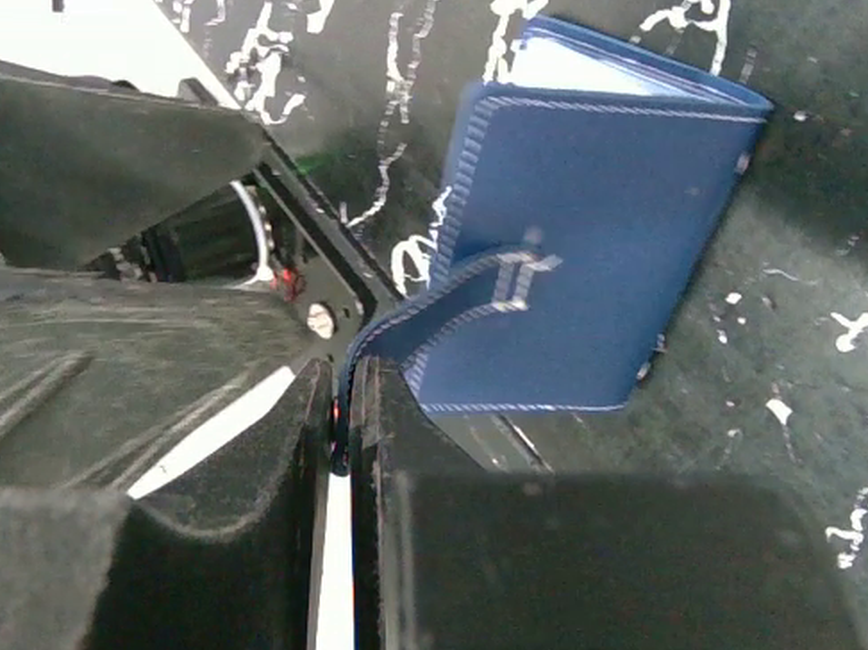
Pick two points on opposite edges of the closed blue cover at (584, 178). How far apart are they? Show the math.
Real size ≈ 11.4 cm
Edges: (481, 411), (642, 50)
Size in pixels = sqrt((642 - 481)^2 + (411 - 50)^2) = 395 px
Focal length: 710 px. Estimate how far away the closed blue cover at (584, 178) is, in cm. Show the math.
Depth = focal length * real size / size in pixels = 710 * 11.4 / 395 = 20.5 cm
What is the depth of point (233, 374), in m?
0.123
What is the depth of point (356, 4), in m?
0.285
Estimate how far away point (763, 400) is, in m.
0.200
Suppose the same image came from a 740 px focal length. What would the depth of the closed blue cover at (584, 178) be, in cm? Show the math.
Depth = focal length * real size / size in pixels = 740 * 11.4 / 395 = 21.4 cm
